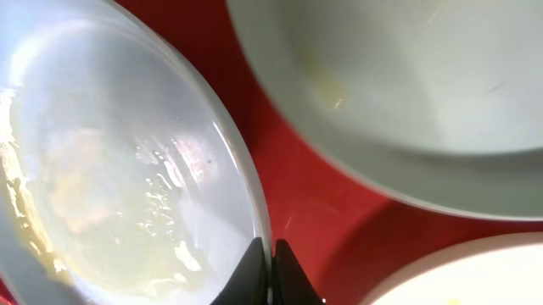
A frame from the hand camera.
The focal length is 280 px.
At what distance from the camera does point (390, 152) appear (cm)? The z-distance from the camera to point (390, 152) is 11.7 cm.
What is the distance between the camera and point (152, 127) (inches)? Point (152, 127) appears at a camera distance of 4.1 in.
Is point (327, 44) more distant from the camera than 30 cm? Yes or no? No
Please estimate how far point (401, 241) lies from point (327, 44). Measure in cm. Point (401, 241) and point (327, 44) sit about 9.6 cm from each other.
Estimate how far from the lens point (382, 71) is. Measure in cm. Seen from the camera, point (382, 71) lies at a depth of 11.2 cm.
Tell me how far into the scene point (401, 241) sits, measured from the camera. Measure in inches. The camera is separated from point (401, 241) by 5.1 in.
